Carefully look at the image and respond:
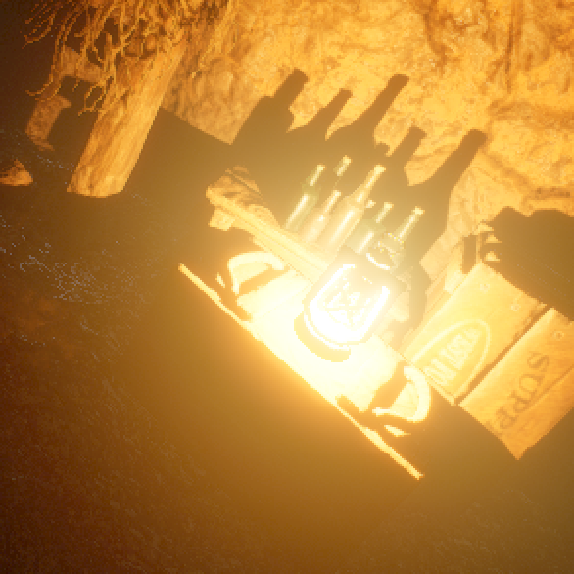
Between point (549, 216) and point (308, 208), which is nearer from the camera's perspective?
point (308, 208)

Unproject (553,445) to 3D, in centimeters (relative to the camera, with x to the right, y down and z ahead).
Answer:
(129, 75, 356)

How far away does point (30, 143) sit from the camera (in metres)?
3.68

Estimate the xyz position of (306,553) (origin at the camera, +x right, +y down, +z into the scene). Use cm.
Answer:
(4, 90, 238)

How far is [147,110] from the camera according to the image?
9.47 feet

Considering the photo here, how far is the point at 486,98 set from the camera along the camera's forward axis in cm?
319

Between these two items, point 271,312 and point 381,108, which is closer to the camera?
point 271,312

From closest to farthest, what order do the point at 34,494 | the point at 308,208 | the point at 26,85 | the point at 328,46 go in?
the point at 34,494 → the point at 308,208 → the point at 328,46 → the point at 26,85

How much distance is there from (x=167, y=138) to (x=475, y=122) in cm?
174

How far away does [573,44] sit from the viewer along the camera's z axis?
116 inches

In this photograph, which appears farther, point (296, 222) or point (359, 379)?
point (296, 222)

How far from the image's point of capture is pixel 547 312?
261 cm

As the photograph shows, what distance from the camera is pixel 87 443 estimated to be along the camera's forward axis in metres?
2.25

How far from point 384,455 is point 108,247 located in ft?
6.17

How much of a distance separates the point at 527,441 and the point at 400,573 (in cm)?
72

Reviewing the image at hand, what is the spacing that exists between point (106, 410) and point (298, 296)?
2.96ft

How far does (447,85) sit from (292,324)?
1.57m

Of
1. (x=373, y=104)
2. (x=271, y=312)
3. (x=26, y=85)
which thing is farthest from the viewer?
(x=26, y=85)

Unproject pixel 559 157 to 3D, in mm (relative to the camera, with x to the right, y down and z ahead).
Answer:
(1287, -654, 3221)

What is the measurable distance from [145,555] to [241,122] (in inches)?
88.5

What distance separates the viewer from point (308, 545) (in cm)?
237

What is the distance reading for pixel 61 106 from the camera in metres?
3.70

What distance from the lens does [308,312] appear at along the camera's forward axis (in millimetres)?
2457
